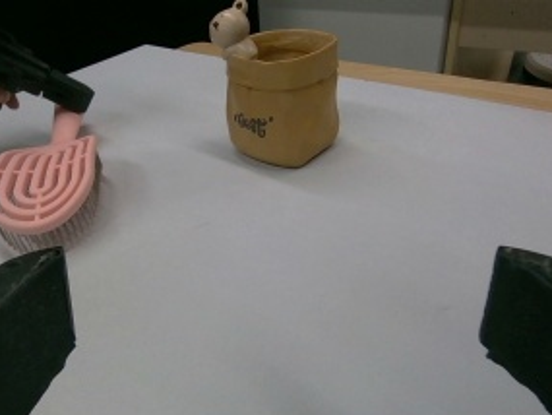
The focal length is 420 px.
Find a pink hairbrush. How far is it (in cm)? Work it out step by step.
Position in the image: (39, 187)
Endpoints: (0, 231), (95, 148)
Size in pixels = √((95 − 0)² + (231 − 148)²) = 126 px
True size ≈ 8.5 cm
Distance = focal length × true size / size in pixels = 420 × 8.5 / 126 = 28.3 cm
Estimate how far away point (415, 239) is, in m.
0.23
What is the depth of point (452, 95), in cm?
36.2
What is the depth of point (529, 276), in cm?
7.8
